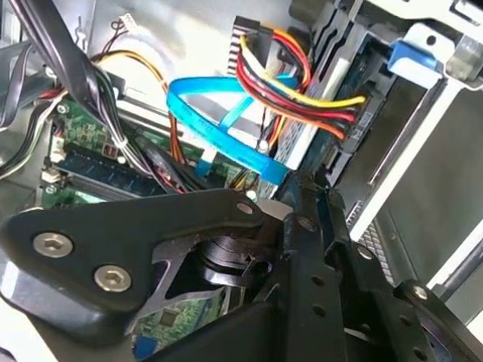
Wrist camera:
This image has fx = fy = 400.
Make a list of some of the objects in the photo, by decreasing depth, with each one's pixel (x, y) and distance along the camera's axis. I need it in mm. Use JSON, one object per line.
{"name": "green circuit board", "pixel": [171, 324], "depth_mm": 408}
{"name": "green circuit board", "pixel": [52, 197], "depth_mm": 324}
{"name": "green circuit board", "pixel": [78, 127], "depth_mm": 294}
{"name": "black cable bundle", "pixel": [173, 175], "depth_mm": 249}
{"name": "multicolored wire bundle", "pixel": [335, 117], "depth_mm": 148}

